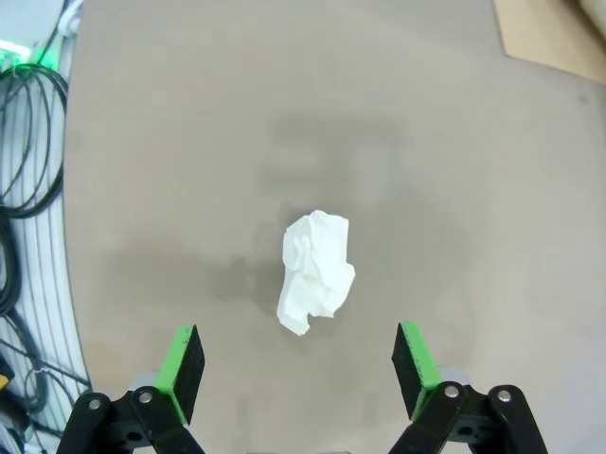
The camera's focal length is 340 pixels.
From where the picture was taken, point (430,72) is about 19.8 centimetres away.
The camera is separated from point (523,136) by 20.0 centimetres.
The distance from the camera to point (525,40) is 18.9 centimetres.
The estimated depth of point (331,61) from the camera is 20.1 centimetres.
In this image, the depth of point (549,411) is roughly 22.8 centimetres.
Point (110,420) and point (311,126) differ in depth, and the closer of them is point (110,420).
